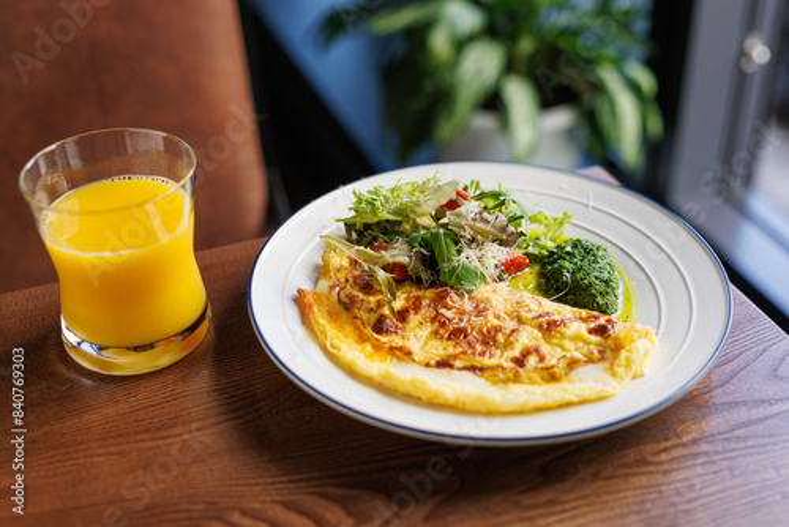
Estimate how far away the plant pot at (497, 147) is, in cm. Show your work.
Endpoints: (438, 149), (582, 149)
Actual size: about 17.4 cm
Apparent size = 582 - 438 = 144 px
Focal length: about 980 px
Depth = focal length * actual size / apparent size = 980 * 17.4 / 144 = 118.4 cm
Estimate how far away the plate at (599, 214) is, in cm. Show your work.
Endpoints: (247, 296), (731, 296)
Actual size: about 27.7 cm
Apparent size = 731 - 247 = 484 px
Depth = focal length * actual size / apparent size = 980 * 27.7 / 484 = 56.1 cm
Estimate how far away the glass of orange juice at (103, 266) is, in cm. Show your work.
Endpoints: (113, 129), (113, 375)
Actual size: about 14.0 cm
Apparent size = 375 - 129 = 246 px
Depth = focal length * actual size / apparent size = 980 * 14.0 / 246 = 55.8 cm
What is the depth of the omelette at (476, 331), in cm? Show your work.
Endpoints: (296, 299), (643, 373)
Actual size: about 19.8 cm
Apparent size = sqrt((643 - 296)^2 + (373 - 299)^2) = 355 px
Depth = focal length * actual size / apparent size = 980 * 19.8 / 355 = 54.7 cm
